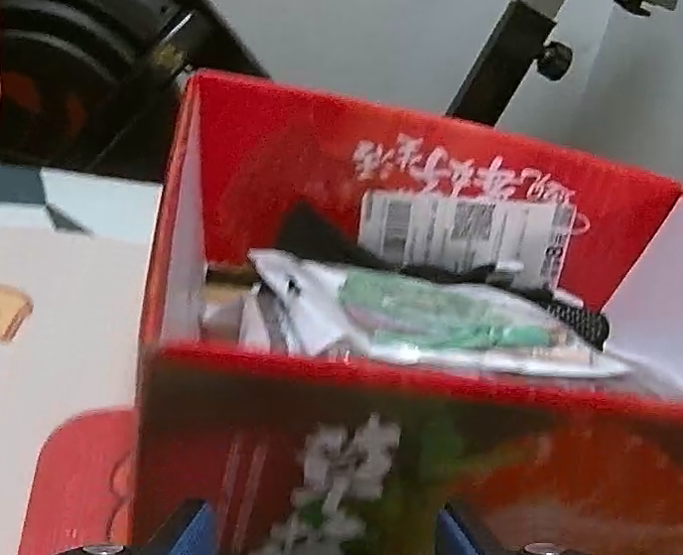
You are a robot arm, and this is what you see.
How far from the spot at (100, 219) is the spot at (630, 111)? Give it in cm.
90.1

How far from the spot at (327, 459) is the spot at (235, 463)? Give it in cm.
2.6

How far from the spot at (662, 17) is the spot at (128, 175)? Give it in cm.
82.1

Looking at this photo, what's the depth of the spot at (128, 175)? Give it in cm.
94.2

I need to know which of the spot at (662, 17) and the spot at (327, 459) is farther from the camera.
spot at (662, 17)

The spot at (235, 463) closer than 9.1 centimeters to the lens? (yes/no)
No.

